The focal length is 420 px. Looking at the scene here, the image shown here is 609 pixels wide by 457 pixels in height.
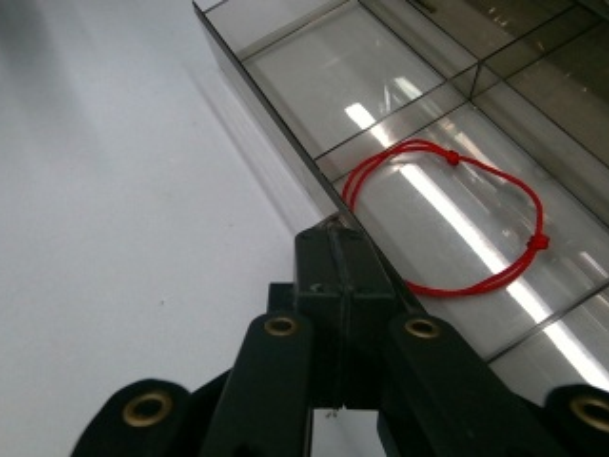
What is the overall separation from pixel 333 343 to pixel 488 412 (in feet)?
0.095

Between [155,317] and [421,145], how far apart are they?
0.107 metres

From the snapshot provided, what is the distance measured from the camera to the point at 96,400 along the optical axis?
0.123m

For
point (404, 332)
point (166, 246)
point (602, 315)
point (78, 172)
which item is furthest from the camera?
point (78, 172)

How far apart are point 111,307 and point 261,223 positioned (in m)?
0.058

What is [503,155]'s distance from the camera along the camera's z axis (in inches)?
5.51

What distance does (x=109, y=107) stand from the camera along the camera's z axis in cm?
17.7

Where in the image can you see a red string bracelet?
(455, 219)

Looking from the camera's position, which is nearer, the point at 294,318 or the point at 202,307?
the point at 294,318

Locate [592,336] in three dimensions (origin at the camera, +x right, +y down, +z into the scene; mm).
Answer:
(77, 29, 113)

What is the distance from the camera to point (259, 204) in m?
0.145

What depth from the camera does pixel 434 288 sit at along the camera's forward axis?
0.124 metres

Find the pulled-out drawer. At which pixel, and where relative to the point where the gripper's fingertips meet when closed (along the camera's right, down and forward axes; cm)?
(265, 115), offset (-1.9, -5.1, 4.9)

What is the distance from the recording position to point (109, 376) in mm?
126

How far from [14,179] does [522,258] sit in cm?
19.2

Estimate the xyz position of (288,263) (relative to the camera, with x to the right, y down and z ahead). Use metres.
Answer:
(-0.005, 0.011, 0.134)

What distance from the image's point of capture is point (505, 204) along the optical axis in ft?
0.435

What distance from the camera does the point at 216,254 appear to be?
0.139 m

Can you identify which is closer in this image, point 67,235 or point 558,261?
point 558,261
